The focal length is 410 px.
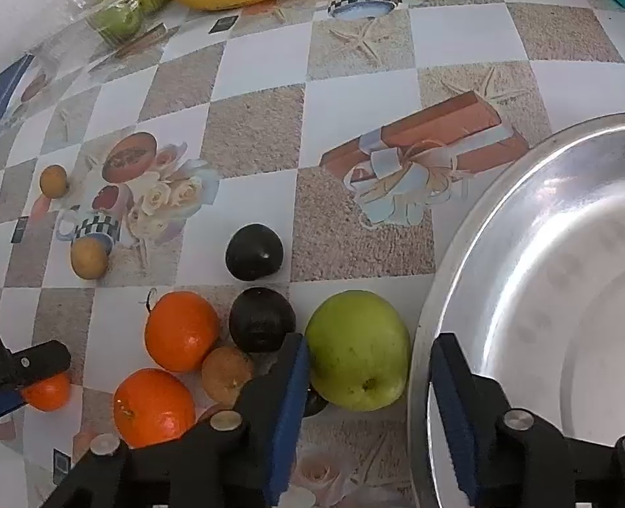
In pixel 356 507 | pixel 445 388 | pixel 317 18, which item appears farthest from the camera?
pixel 317 18

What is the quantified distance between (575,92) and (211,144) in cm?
21.1

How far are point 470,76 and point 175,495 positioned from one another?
8.80 inches

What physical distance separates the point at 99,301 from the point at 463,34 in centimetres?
27.2

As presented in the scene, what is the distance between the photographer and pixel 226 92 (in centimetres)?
24.6

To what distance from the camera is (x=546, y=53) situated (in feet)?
0.607

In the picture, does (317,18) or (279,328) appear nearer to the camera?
(279,328)

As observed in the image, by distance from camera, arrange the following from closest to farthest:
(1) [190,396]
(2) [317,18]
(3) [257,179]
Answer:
(1) [190,396], (3) [257,179], (2) [317,18]

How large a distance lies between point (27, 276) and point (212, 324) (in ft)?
0.657

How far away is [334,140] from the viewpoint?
20.5 centimetres

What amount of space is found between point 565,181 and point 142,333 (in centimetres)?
21.7

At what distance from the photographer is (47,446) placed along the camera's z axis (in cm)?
19.7

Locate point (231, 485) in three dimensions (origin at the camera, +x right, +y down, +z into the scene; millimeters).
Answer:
(-16, 43, 65)

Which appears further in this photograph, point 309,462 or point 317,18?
point 317,18

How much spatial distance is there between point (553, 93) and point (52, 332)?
33.5cm

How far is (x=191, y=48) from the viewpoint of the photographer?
0.920 feet

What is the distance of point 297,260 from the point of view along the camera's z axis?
18.8 cm

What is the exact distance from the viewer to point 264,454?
2.88 inches

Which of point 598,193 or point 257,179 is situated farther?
point 257,179

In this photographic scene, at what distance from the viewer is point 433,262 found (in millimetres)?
167

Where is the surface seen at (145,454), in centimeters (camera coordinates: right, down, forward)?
(-3.7, 4.3, 7.5)

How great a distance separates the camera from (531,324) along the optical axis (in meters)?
0.143

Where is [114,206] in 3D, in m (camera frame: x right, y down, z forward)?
(-0.132, -0.030, 0.244)
